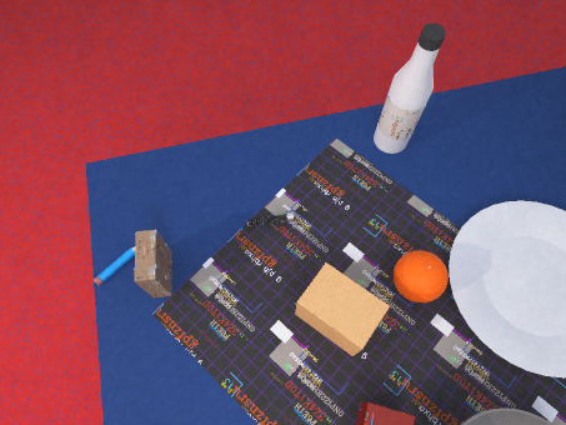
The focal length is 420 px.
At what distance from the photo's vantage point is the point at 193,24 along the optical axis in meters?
2.089

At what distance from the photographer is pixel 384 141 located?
2.343 ft

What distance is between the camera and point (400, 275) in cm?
58.5

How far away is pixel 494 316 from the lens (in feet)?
1.980

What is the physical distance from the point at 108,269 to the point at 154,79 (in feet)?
4.988

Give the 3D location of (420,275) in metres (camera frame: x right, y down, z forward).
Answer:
(0.187, 0.086, 0.568)

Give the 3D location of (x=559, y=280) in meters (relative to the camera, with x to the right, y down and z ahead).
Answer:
(0.418, 0.104, 0.631)

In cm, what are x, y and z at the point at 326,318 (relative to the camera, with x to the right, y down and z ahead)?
(5.6, 13.5, 52.9)

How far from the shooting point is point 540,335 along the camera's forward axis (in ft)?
1.955

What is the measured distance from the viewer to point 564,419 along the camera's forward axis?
55.3 centimetres

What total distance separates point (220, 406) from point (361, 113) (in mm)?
544

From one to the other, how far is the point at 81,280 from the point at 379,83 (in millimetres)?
1507

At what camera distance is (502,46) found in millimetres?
2028

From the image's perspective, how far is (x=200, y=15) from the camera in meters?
2.115

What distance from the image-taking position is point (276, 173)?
717 millimetres
